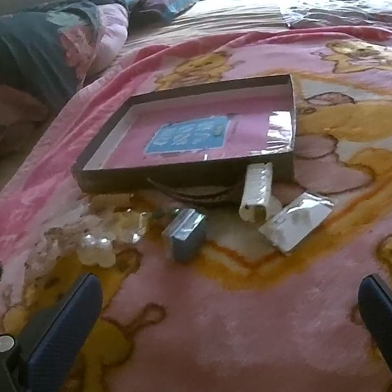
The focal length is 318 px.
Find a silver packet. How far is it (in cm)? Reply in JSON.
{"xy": [298, 222], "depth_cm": 28.9}
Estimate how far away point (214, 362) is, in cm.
21.6
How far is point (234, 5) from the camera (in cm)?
130.6
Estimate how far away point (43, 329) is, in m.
0.08
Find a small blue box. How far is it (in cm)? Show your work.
Pixel: (188, 233)
Edges: (171, 252), (203, 213)
Apparent size = sqrt((203 - 171)**2 + (252 - 213)**2) = 50 px
Real size ~ 4.8 cm
Distance from the camera = focal length * real size / apparent size = 318 * 4.8 / 50 = 30.5 cm
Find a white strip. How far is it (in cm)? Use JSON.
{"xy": [256, 191], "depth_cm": 30.4}
